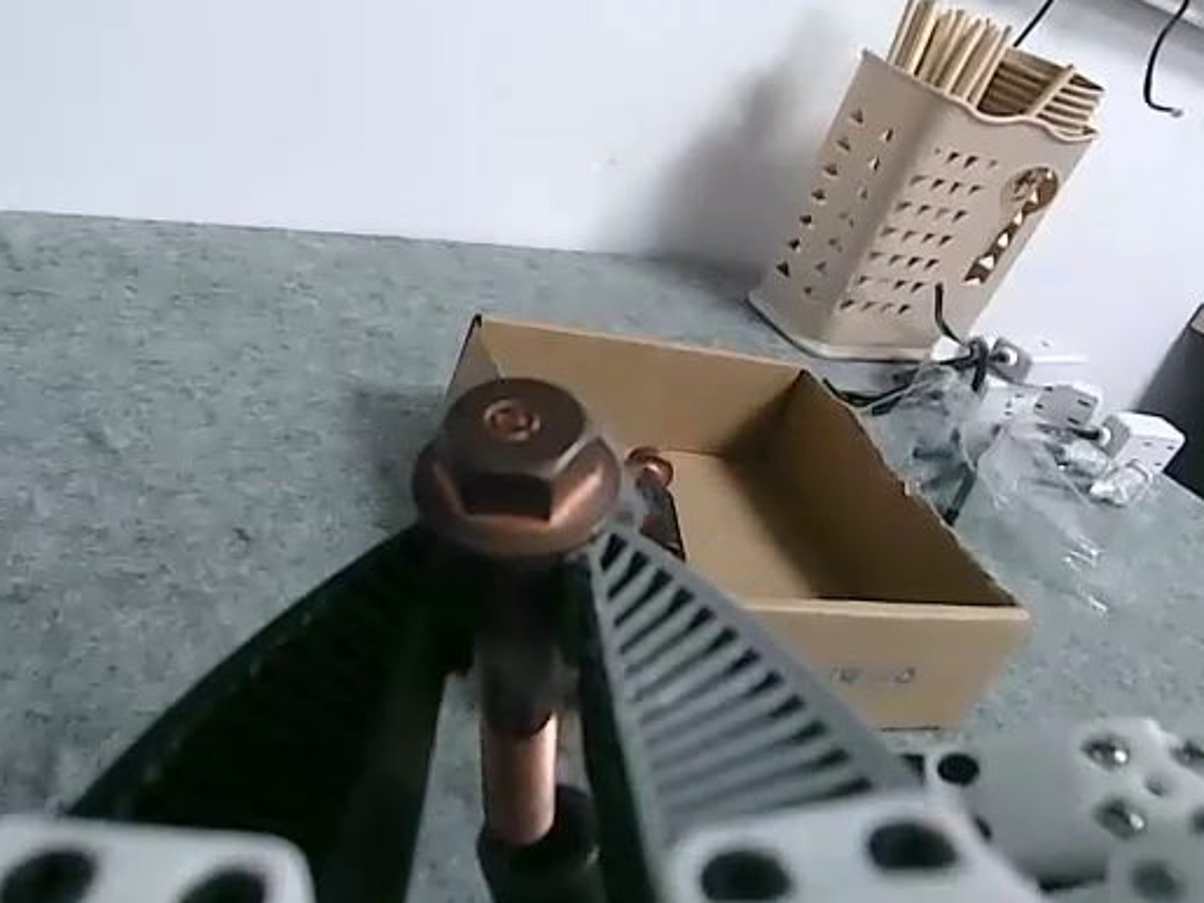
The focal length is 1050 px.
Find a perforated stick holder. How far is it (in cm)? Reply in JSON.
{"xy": [936, 190], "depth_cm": 58.4}
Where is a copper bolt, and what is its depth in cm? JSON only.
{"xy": [515, 471], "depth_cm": 10.8}
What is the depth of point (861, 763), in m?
0.085
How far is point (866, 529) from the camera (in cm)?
40.1
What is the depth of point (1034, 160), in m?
0.610
